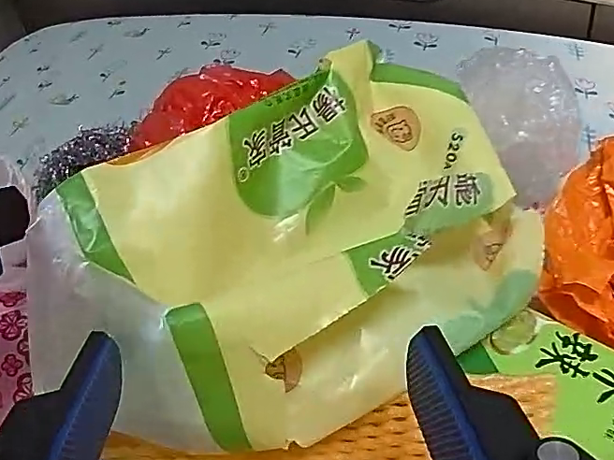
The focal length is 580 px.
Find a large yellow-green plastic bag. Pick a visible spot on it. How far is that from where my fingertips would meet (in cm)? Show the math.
Where the fingertips would meet: pixel (268, 360), depth ≈ 12.9 cm
Large yellow-green plastic bag: pixel (262, 265), depth ≈ 14.8 cm
Forward = object depth - fingertip depth = 14.8 - 12.9 = 1.9 cm
Right of the fingertips ≈ -0.1 cm
Down from the fingertips ≈ -2.0 cm
Total distance = √(forward² + right² + down²) = √(1.9² + (-0.1)² + (-2.0)²) = 2.8 cm
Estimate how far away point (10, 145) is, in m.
0.351
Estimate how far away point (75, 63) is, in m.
0.420
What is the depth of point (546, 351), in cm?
16.7
